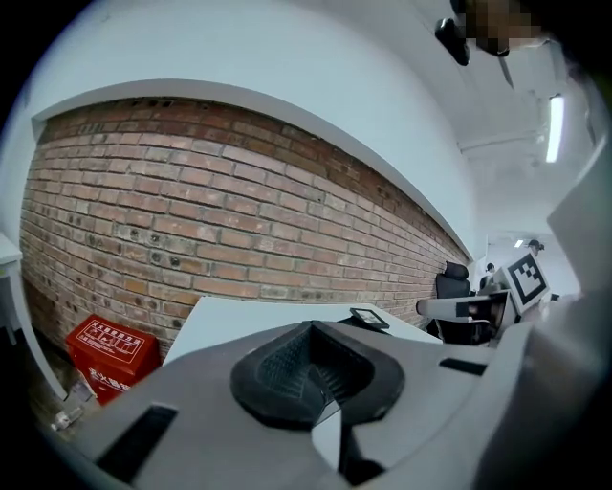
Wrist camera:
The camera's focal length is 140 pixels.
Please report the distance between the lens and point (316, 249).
58.3 centimeters
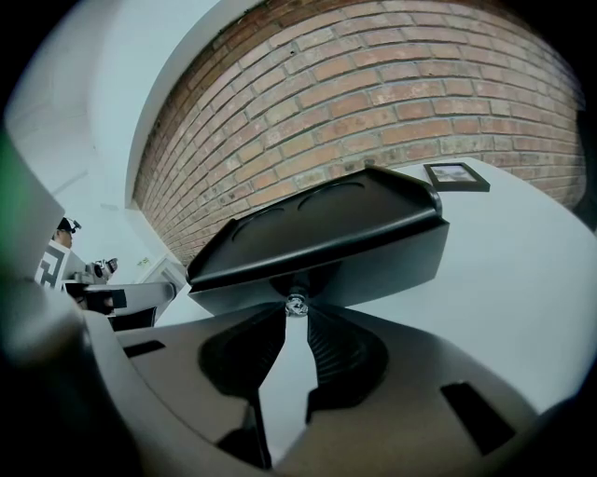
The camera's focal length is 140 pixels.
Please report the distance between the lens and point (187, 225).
85.0 centimeters
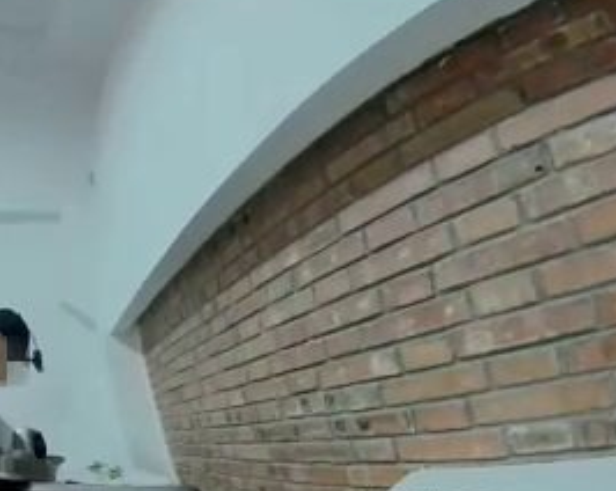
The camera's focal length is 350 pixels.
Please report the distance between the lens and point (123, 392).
174.3 centimeters
